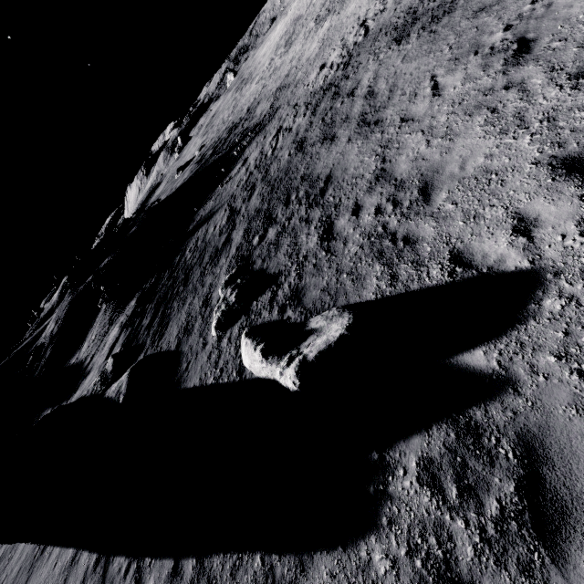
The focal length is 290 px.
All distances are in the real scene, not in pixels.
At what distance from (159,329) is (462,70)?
1445 centimetres

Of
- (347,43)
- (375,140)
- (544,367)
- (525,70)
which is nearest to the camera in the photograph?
(544,367)

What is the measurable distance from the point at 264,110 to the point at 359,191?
71.2 ft

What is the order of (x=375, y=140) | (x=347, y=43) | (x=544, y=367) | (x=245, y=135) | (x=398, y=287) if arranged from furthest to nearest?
(x=245, y=135) > (x=347, y=43) > (x=375, y=140) > (x=398, y=287) > (x=544, y=367)

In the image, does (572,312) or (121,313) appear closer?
(572,312)

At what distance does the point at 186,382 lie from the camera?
30.8 feet

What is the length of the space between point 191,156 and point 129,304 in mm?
65219

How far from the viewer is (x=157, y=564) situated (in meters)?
6.28

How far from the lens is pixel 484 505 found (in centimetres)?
342

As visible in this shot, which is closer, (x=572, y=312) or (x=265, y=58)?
(x=572, y=312)

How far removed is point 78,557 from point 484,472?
1103cm

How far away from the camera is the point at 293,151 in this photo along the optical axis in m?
14.1

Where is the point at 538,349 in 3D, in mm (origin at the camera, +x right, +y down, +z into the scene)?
(3224, 757, 3814)

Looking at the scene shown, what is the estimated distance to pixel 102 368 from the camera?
617 inches

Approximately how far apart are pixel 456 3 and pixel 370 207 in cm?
888

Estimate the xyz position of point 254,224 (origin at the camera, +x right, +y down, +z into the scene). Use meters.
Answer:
(-1.64, -2.90, 12.62)

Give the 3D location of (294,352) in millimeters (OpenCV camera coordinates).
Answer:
(49, 1302, 6266)

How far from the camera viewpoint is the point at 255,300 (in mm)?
9195

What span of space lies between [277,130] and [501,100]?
14.1m

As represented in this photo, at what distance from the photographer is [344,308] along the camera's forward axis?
21.0 feet

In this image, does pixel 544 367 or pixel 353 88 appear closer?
pixel 544 367

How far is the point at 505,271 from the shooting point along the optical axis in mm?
4602

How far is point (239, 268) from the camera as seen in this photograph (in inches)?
437
